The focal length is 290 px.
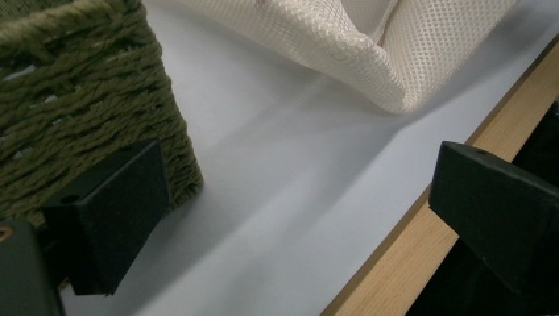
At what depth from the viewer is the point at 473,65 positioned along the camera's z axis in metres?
0.257

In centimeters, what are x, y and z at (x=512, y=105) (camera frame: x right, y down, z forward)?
(19.4, -4.4, 23.6)

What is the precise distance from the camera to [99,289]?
0.212 ft

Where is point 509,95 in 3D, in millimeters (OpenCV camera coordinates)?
(196, -54, 242)

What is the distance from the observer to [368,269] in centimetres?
16.1

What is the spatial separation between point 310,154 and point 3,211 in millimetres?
154

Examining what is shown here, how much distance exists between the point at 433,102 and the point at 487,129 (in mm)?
45

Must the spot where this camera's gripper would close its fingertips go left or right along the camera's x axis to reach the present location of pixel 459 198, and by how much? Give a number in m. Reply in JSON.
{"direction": "right", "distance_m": 0.041}

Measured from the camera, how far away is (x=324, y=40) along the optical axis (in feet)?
0.464

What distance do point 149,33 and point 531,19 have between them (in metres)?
0.390

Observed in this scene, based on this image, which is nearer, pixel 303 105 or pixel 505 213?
pixel 505 213

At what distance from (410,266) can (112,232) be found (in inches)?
6.26

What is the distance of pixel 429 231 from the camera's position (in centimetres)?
17.8

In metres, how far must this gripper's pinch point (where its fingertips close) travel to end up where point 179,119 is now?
0.060

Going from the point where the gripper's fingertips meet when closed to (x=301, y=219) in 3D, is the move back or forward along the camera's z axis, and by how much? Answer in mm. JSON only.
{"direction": "forward", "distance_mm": 60}

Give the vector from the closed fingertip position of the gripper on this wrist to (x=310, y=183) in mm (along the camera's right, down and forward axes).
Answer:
(10, 14, 73)

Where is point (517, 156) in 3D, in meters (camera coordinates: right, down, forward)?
(0.176, -0.002, 0.211)

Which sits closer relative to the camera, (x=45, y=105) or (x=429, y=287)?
(x=45, y=105)

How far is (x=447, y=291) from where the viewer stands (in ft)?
0.529

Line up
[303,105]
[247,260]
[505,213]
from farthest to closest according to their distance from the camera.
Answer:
[303,105] → [247,260] → [505,213]

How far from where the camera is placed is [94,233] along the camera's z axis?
0.062m

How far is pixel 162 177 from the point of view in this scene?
0.297 ft

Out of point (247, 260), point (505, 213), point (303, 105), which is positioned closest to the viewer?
point (505, 213)

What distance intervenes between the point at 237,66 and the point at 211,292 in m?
0.176

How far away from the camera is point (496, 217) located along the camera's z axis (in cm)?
6.8

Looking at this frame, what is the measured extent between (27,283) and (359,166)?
176 mm

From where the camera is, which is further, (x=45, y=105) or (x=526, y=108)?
(x=526, y=108)
